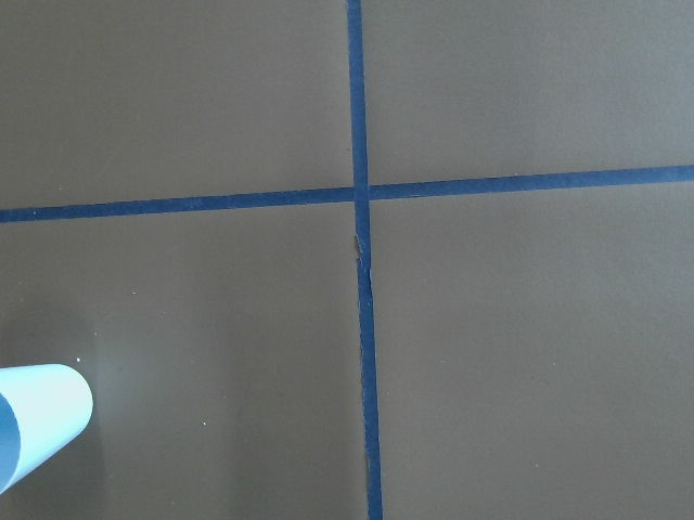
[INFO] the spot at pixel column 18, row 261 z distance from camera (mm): 375
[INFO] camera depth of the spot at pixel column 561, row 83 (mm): 332
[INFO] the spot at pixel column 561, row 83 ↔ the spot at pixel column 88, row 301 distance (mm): 365
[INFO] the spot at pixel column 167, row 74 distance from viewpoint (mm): 361
